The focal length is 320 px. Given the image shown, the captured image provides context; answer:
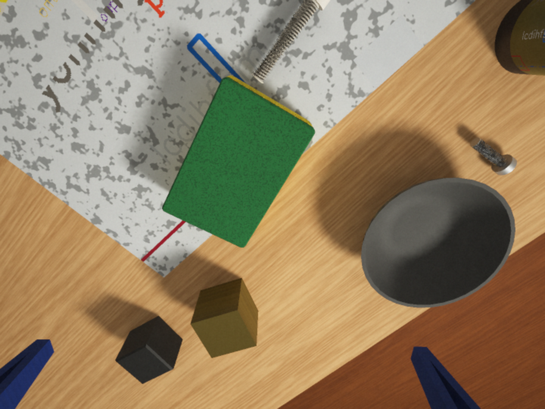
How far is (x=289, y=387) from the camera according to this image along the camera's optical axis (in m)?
0.346

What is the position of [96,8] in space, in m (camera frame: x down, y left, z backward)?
(-0.122, 0.110, -0.200)

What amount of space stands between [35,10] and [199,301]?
235 millimetres

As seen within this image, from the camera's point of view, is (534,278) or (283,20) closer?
(283,20)

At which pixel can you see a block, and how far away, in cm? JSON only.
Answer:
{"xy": [150, 350], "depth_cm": 27.3}

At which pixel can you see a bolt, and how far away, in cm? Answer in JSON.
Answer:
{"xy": [288, 35], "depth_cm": 19.7}

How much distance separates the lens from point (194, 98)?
0.223 meters

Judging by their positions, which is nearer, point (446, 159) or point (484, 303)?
point (446, 159)

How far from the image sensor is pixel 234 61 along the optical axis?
0.213 metres

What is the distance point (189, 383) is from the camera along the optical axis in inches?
13.48

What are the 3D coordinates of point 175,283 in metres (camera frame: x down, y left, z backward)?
(0.071, 0.087, -0.288)

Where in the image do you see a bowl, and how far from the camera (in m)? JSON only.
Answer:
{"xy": [437, 241], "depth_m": 0.267}

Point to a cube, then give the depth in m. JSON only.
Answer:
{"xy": [225, 318], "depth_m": 0.252}

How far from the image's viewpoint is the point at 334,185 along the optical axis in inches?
9.87

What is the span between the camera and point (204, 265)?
0.281 m

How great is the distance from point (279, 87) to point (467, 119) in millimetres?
137

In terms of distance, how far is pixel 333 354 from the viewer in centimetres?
32.6

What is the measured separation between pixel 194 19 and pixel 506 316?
1.886m

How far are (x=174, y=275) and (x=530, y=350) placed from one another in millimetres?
2048

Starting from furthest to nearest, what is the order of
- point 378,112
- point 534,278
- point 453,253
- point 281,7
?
point 534,278 → point 453,253 → point 378,112 → point 281,7

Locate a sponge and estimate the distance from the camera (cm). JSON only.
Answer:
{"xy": [237, 162], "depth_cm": 21.1}

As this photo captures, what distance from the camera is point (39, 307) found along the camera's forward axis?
0.299 meters
